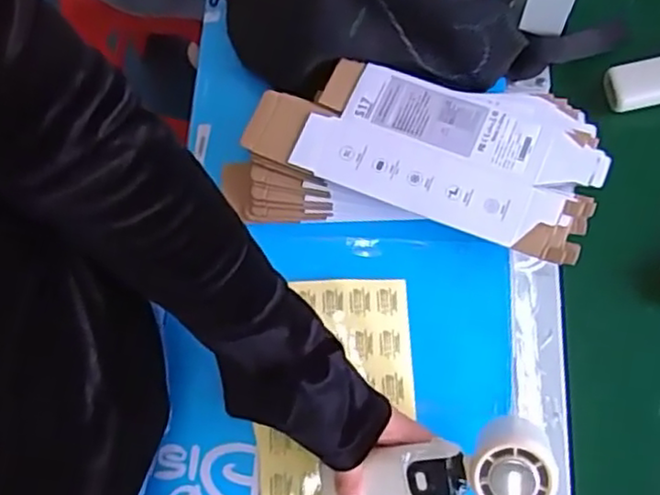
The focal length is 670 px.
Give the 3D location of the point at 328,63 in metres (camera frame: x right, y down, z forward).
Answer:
(-0.001, -0.163, 0.611)

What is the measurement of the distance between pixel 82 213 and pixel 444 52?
1.292ft

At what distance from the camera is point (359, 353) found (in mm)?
548

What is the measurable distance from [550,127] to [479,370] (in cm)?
21.6

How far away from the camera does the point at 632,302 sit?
0.583m

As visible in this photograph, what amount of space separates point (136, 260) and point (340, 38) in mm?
325

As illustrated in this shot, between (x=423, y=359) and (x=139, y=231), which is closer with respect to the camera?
(x=139, y=231)

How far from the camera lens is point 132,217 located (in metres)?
0.345

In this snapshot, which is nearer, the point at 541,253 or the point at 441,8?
the point at 541,253

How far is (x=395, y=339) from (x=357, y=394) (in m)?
0.110

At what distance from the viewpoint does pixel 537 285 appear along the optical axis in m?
0.576

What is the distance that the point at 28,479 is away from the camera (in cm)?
34.7

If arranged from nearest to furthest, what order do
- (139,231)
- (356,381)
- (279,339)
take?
(139,231), (279,339), (356,381)

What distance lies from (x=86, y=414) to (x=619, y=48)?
57.1 cm

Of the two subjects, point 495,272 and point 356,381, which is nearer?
point 356,381

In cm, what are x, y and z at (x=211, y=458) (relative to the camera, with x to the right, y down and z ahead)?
(-9.4, 16.8, 52.5)

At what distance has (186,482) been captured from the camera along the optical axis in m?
0.520

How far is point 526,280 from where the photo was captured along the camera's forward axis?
1.893 feet

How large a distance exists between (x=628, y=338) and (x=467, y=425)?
6.46 inches

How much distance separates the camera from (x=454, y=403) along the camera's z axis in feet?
1.804

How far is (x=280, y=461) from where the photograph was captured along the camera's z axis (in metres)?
0.521

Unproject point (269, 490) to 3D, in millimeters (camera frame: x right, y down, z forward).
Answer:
(-47, 190, 514)

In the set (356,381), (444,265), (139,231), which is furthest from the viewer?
(444,265)
